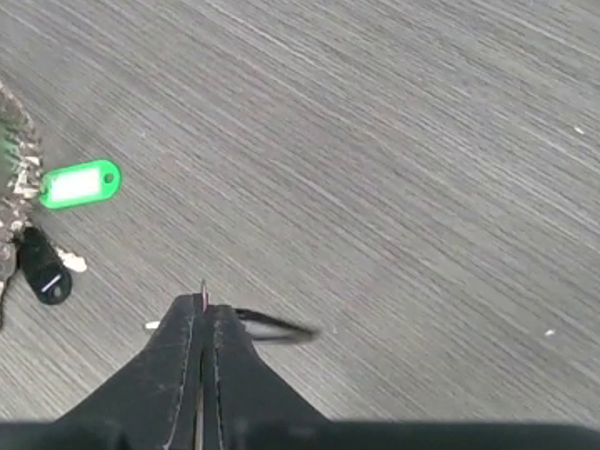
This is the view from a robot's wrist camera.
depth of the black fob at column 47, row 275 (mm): 333
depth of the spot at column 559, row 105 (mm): 311
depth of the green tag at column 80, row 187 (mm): 341
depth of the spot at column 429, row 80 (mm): 324
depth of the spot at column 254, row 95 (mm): 338
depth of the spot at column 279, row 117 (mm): 334
